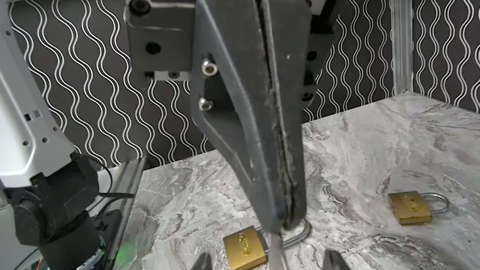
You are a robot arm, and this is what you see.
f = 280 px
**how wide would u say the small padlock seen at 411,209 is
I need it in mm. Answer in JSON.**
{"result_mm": 39}

